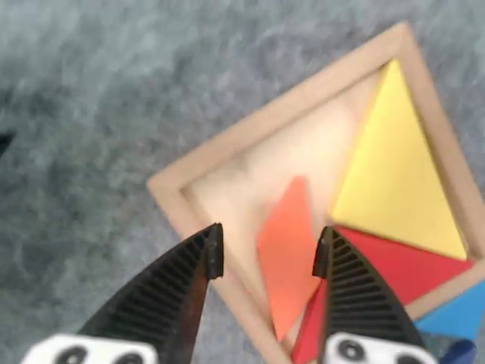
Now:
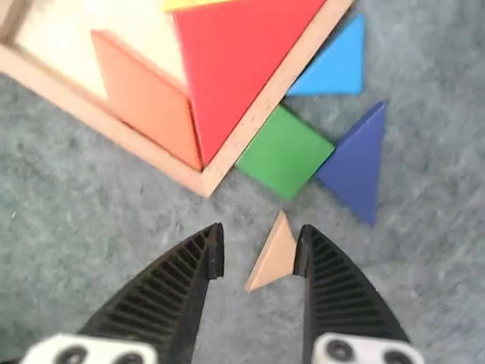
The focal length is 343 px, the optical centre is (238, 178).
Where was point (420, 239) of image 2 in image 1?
out of view
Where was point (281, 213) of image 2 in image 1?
out of view
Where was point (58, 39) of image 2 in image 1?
hidden
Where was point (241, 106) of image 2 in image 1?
hidden
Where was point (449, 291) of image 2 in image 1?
out of view
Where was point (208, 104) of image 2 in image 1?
hidden
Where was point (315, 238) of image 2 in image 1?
on the gripper
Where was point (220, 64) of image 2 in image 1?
hidden
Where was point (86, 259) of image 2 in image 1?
out of view
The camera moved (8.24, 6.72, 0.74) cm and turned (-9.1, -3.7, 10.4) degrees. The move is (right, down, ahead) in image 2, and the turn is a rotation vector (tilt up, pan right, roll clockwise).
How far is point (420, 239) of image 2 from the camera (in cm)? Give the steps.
Match in image 1: out of view, so can't triangulate
Depth by eye ≈ 20.0 cm
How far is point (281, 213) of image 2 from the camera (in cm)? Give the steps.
Match in image 1: out of view, so can't triangulate
Depth by eye ≈ 18.9 cm
